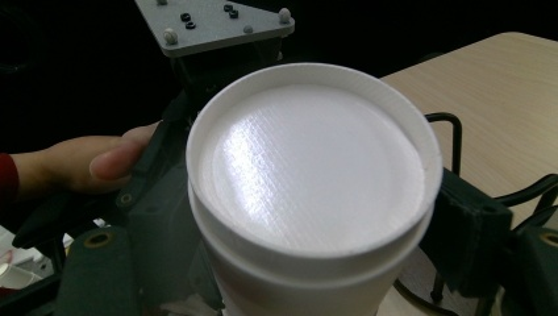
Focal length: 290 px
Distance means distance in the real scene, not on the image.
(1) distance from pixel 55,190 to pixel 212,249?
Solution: 46.6 centimeters
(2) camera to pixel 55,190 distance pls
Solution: 41.2 centimeters
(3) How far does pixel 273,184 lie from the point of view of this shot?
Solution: 6.6 centimeters
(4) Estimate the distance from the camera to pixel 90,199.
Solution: 39.8 centimeters
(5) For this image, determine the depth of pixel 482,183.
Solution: 30.8 centimeters
